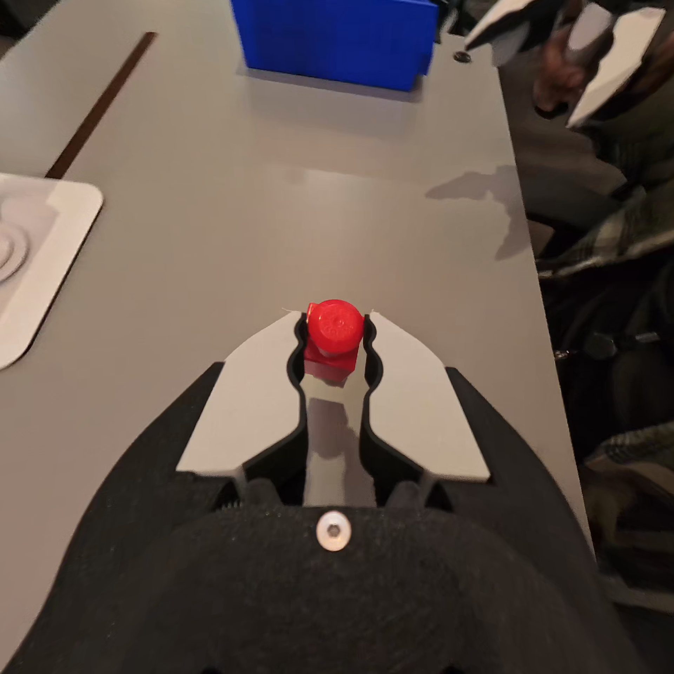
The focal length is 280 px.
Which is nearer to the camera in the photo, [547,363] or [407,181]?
[547,363]

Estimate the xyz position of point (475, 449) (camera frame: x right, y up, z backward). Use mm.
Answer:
(33, -27, -68)

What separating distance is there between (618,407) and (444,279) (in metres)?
0.225

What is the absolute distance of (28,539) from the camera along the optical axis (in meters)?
0.210

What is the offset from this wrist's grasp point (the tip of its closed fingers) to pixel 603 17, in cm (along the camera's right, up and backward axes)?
(22.7, 26.1, -9.6)

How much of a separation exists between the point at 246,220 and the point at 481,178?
0.327 meters

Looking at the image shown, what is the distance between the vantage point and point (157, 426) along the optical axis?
0.233 ft

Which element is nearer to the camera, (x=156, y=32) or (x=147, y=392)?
(x=147, y=392)

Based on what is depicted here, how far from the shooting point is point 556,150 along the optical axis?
64.08 inches

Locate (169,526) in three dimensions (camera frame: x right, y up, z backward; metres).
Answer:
(-0.031, -0.035, -0.053)

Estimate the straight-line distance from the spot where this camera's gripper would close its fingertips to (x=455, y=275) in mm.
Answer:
242

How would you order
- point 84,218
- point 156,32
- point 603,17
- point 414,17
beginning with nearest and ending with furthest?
point 603,17
point 84,218
point 414,17
point 156,32

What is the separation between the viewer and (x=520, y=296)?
32.7 cm

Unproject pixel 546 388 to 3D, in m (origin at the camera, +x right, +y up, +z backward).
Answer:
(0.212, -0.052, -0.287)

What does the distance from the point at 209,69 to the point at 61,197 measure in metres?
0.304

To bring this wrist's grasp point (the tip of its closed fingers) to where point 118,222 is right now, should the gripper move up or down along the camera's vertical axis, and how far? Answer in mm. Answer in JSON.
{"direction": "up", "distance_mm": 119}

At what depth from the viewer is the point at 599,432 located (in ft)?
1.029

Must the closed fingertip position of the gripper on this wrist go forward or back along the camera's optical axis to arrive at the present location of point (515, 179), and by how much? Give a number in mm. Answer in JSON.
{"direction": "forward", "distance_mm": 258}

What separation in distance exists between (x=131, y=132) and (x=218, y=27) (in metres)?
0.290

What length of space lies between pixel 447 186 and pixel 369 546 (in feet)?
1.439

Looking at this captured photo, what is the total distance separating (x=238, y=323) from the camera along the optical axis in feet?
0.941

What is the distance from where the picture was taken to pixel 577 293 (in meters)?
0.394

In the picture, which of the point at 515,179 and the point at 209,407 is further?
the point at 515,179

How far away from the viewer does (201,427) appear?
0.072m

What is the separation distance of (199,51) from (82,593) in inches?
26.40

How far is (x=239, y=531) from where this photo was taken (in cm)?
4.9

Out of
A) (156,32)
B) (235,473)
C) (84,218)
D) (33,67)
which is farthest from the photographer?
(156,32)
